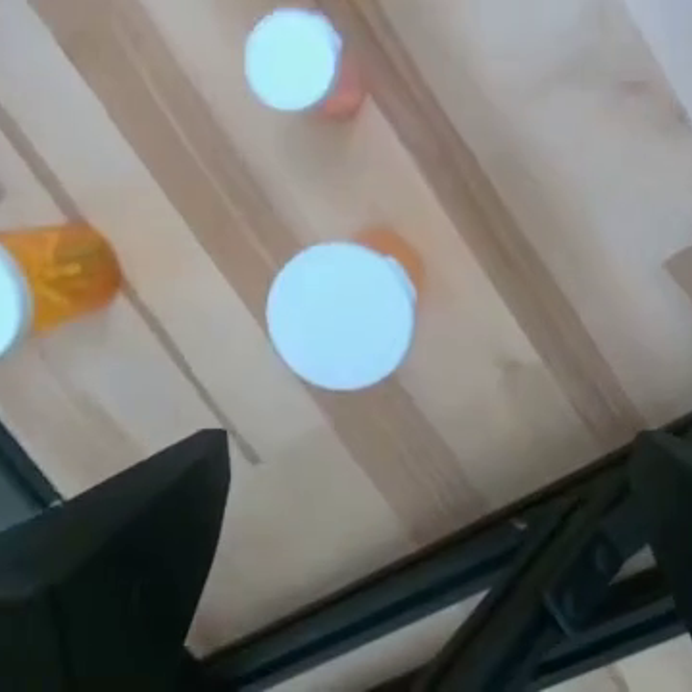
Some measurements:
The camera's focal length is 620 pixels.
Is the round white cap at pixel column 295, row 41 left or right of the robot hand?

left

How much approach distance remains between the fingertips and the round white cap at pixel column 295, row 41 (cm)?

9.0

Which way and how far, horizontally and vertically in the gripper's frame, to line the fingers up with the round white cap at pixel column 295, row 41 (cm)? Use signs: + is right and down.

-3.2, -7.4

